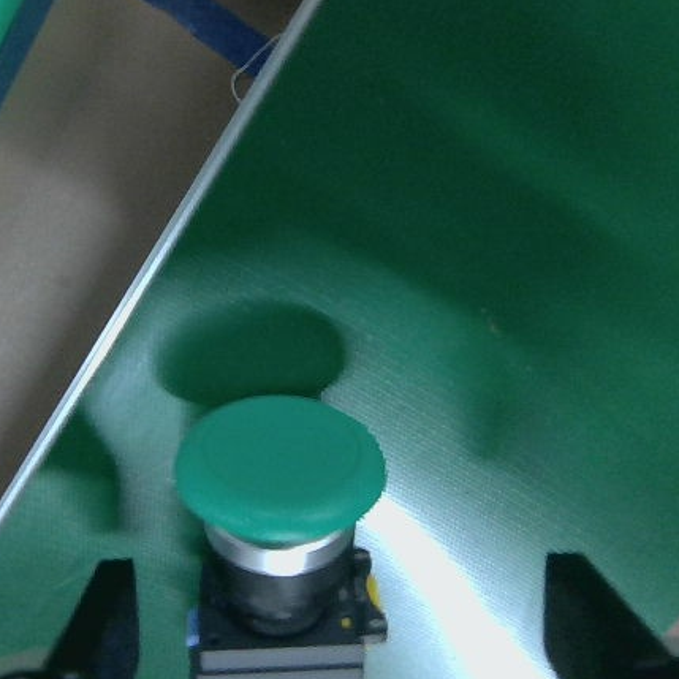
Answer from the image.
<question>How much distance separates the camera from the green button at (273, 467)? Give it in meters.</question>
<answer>0.132 m</answer>
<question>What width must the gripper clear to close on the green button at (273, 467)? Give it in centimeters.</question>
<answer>3.8 cm</answer>
